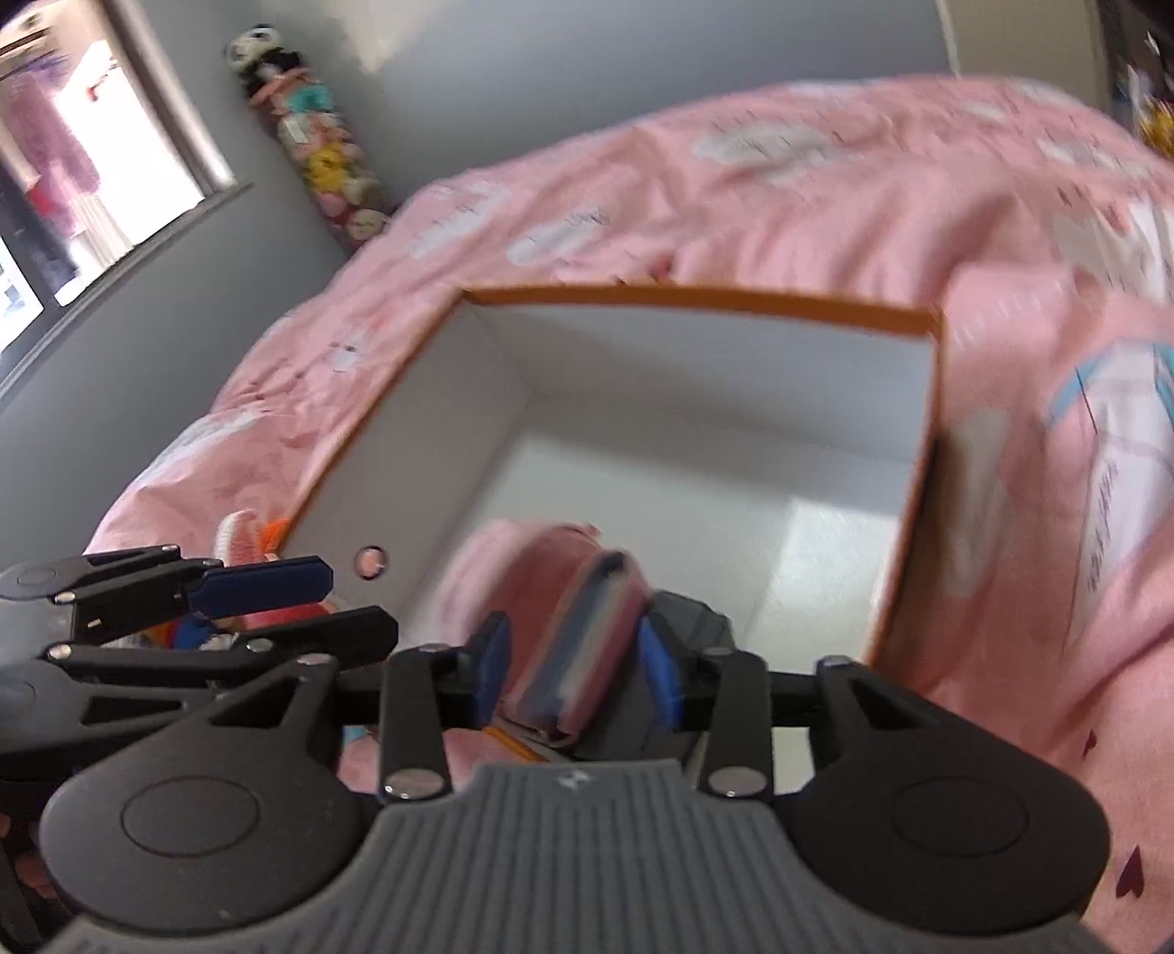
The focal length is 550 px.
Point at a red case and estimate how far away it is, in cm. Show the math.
Position in the image: (588, 639)
Edge pixels: (452, 560), (617, 669)
Apparent size = sqrt((617 - 452)**2 + (669 - 560)**2) = 198 px
Physical size ~ 7.7 cm
Distance = focal length * physical size / apparent size = 550 * 7.7 / 198 = 21.4 cm
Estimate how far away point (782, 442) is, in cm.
31.7
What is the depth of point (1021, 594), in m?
0.17
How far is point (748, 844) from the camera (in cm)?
4.6
